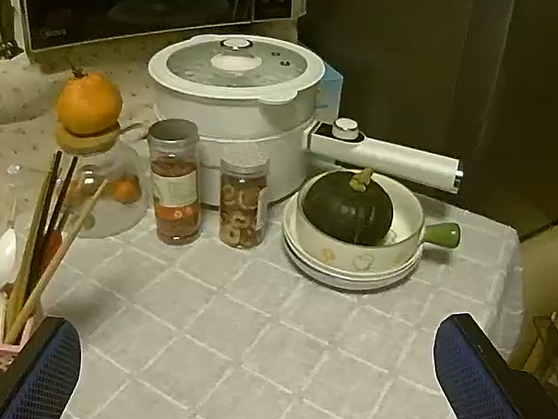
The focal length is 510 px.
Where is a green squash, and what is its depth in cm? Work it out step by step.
Pixel: (345, 206)
Endpoints: (302, 207), (392, 207)
Size in the image = 392 − 302 = 90 px
True size ≈ 10.1 cm
Depth = focal length × true size / size in the image = 510 × 10.1 / 90 = 57.2 cm
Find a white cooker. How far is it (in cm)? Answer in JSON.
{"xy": [245, 88], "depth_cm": 58.8}
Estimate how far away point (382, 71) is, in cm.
93.6
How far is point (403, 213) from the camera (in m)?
0.579
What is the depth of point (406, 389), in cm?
45.6
